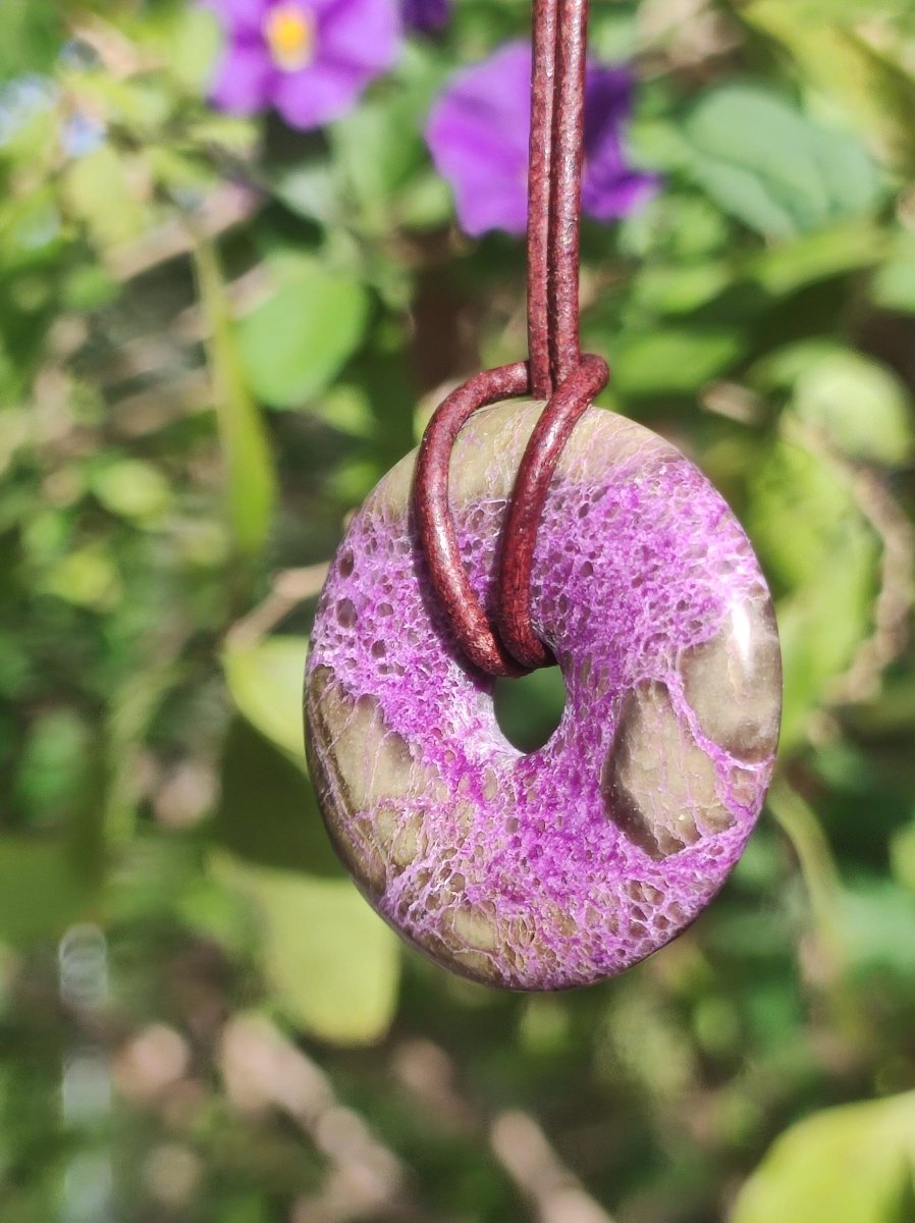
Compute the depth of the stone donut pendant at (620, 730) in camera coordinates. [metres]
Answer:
0.13m, roughly.
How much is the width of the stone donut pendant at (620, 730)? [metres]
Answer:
Looks like 0.04m.
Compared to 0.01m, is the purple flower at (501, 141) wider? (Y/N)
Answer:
Y
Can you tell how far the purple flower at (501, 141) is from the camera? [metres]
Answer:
0.20m from the camera.
